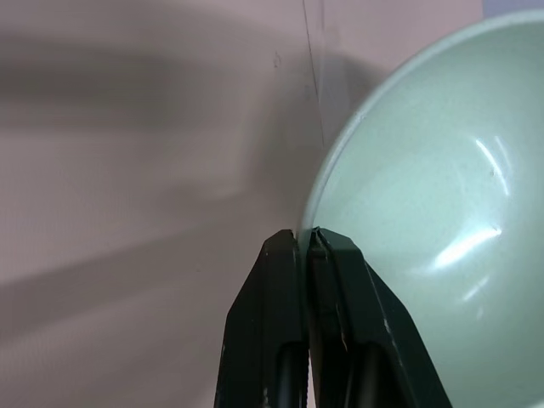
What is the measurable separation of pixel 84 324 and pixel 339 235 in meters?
0.079

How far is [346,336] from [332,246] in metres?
0.022

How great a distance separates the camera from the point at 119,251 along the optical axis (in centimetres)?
10.7

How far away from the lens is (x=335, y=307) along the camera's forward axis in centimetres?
6.7

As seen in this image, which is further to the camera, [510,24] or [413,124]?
[413,124]

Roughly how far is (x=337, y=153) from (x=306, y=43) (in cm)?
12.2

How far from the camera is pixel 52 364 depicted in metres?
0.094

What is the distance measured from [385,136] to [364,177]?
0.015 metres

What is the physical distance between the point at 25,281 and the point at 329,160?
8.9 centimetres

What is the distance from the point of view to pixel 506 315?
0.134 meters

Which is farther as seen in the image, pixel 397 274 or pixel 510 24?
pixel 397 274

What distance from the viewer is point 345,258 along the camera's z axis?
0.245 feet

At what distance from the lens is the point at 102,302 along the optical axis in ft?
0.333

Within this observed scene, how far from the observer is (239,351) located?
61 mm

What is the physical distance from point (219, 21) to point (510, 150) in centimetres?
12.5

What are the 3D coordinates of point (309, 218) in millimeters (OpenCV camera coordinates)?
(11, 4, 88)

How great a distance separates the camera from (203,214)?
0.128m

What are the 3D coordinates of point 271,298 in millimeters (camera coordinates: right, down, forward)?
(1, 19, 66)

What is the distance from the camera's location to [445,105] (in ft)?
0.374

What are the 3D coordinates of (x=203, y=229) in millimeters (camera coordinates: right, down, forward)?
(-24, 10, 126)

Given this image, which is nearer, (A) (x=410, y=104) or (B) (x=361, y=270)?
(B) (x=361, y=270)
